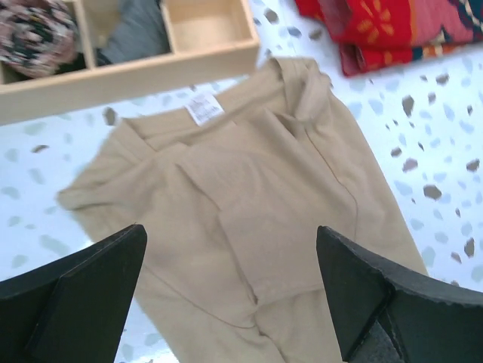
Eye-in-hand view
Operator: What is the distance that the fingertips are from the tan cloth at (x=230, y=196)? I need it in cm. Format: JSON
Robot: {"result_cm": 14.6}
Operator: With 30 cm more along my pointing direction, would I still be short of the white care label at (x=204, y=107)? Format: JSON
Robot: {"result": false}
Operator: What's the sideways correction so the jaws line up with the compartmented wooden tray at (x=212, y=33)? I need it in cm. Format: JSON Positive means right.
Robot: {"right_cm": -2.8}
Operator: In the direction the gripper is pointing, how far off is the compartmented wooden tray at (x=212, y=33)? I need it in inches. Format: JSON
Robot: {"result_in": 10.3}
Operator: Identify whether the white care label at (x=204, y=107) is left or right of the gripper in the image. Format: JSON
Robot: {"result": "left"}
